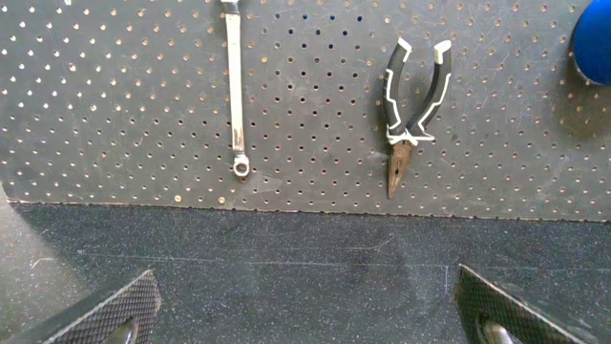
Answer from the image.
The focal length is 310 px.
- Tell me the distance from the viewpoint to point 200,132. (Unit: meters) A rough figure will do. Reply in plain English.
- About 0.33 m from the camera.
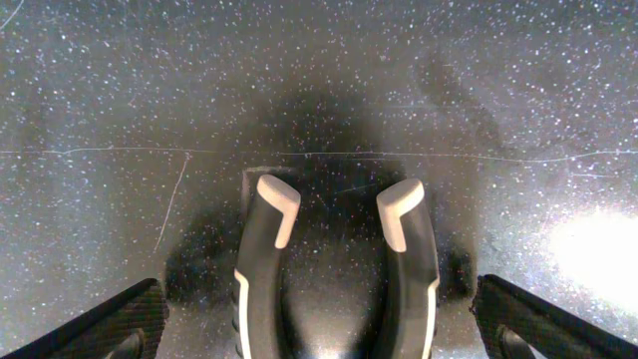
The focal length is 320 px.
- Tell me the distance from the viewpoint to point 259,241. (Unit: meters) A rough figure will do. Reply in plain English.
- About 0.08 m from the camera.
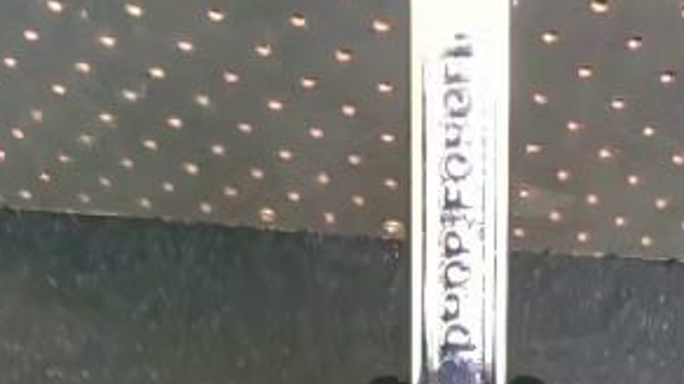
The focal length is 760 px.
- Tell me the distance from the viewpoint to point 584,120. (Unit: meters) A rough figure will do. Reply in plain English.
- About 0.25 m from the camera.
